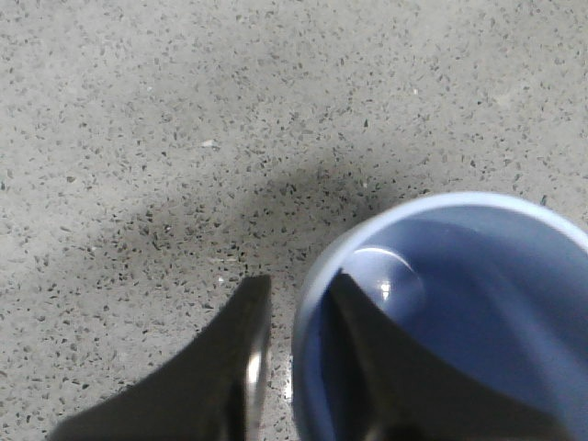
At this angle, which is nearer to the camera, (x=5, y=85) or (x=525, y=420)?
(x=525, y=420)

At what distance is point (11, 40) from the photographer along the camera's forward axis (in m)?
0.200

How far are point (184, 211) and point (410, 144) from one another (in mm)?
108

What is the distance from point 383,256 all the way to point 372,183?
35 mm

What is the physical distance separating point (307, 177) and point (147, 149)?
7.2 centimetres

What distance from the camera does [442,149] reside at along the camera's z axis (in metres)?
0.211

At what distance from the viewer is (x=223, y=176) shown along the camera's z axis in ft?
0.661

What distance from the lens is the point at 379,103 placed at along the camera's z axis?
0.693 ft

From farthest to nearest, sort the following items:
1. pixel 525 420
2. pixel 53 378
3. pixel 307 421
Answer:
pixel 53 378 → pixel 307 421 → pixel 525 420

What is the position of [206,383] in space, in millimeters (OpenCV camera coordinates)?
(-14, 29, 71)

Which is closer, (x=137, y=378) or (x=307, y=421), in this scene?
(x=307, y=421)

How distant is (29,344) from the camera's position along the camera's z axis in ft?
0.615

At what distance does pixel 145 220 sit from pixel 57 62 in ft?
0.264

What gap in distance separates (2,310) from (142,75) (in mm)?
116

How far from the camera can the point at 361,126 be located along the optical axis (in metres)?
0.209

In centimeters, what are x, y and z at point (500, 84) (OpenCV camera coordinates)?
(9.8, -5.5, 21.7)

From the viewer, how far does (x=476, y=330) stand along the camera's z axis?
6.26 inches

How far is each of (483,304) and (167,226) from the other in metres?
0.130

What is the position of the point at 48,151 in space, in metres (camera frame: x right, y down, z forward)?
(-0.107, -0.021, 0.196)

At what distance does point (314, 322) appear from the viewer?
0.359 feet

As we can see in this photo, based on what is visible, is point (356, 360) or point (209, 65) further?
point (209, 65)

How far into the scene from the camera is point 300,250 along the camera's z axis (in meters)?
0.201

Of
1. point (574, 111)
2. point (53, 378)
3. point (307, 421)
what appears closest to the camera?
point (307, 421)
